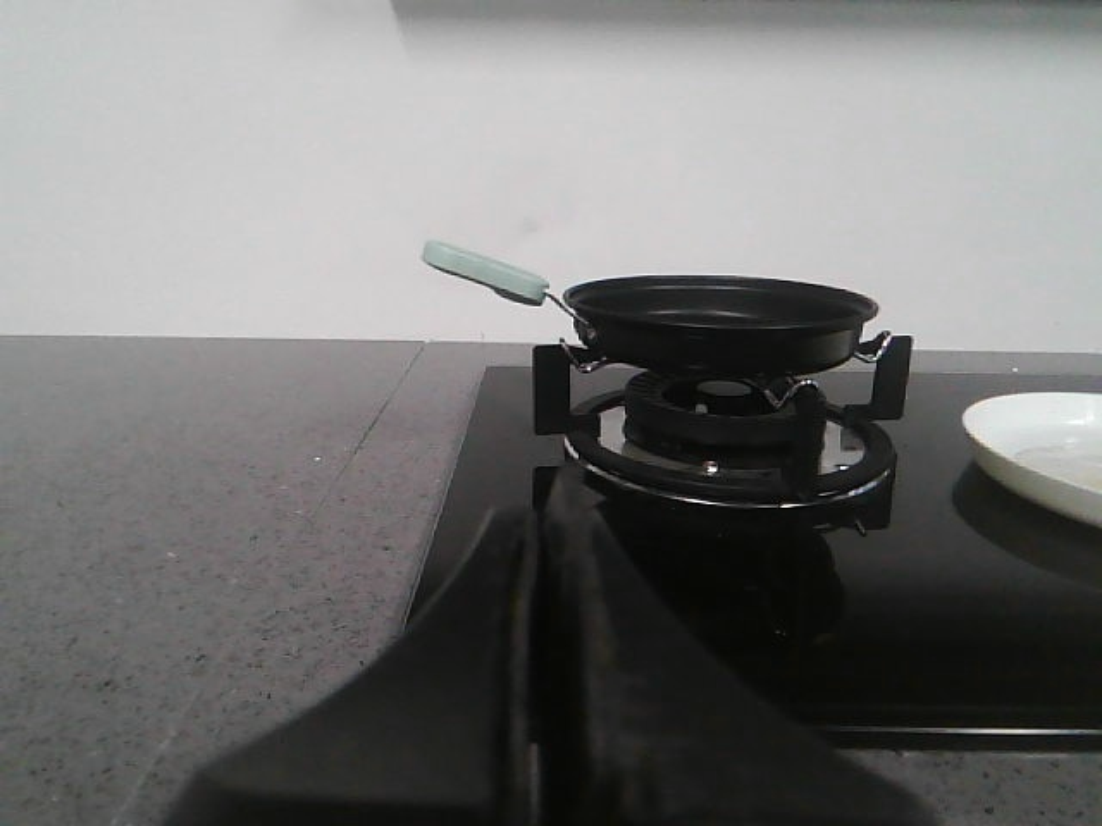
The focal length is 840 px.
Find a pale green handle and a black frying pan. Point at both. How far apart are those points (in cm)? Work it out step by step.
Pale green handle: pixel (519, 284), depth ≈ 39.6 cm
Black frying pan: pixel (732, 334), depth ≈ 37.5 cm
Gap in the image plane ≈ 9.9 cm
Depth gap = 39.6 - 37.5 = 2.1 cm
Distance = √(gap in the image plane² + depth gap²) = √(9.9² + 2.1²) = 10.1 cm
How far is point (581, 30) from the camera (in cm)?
67.1
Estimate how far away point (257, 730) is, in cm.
25.5
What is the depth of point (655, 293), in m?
0.520
